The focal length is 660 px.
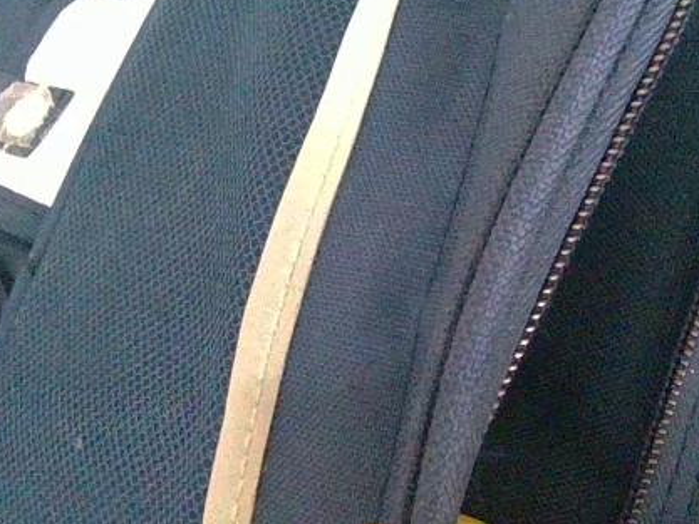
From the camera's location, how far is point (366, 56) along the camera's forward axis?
130 mm

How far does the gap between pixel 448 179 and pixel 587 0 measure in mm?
43

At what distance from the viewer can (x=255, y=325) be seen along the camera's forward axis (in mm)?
123

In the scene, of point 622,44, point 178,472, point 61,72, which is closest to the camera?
point 622,44

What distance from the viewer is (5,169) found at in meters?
0.204

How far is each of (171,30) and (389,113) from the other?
7.1cm

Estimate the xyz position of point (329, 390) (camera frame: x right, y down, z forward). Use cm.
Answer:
(-0.3, 2.2, 11.4)

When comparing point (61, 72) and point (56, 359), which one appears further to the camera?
point (61, 72)

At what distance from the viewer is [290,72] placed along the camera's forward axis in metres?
0.137

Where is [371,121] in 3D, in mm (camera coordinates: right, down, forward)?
(4, -26, 126)

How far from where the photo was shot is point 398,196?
12.0cm

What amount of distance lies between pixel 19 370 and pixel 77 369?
0.061 ft

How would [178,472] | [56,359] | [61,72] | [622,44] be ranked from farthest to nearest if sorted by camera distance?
[61,72]
[56,359]
[178,472]
[622,44]

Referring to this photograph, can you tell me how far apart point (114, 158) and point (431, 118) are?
78mm

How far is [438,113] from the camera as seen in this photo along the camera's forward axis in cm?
12.3

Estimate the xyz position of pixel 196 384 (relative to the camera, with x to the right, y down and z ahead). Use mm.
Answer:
(-29, 23, 126)

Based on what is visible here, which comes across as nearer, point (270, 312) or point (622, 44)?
point (622, 44)

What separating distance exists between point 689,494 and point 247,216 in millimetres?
91

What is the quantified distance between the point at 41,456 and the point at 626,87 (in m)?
0.129

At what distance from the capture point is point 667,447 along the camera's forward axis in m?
0.091

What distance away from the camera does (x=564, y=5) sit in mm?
83

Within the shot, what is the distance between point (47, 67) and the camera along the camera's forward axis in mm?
220

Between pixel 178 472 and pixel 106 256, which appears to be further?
pixel 106 256
